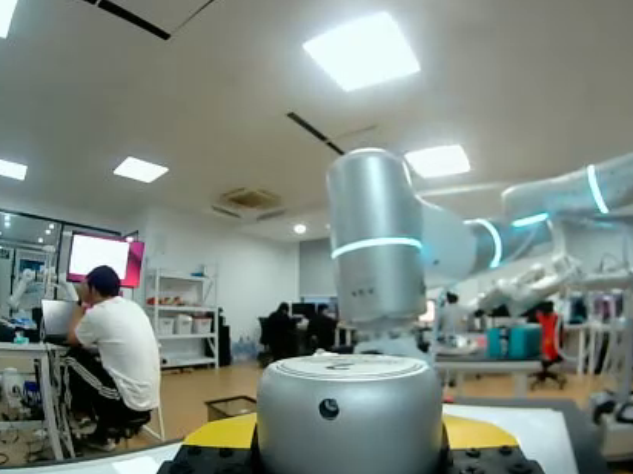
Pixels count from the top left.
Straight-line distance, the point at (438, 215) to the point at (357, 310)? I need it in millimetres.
175 mm or so.

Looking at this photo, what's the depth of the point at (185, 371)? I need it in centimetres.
The point at (185, 371) sits about 429.0 cm away.

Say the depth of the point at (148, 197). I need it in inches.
It's 176.5 in away.

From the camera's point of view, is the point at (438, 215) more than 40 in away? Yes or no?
No.

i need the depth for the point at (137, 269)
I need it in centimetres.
Approximately 221.4 cm.

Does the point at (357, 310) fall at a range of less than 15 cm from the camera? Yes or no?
No.

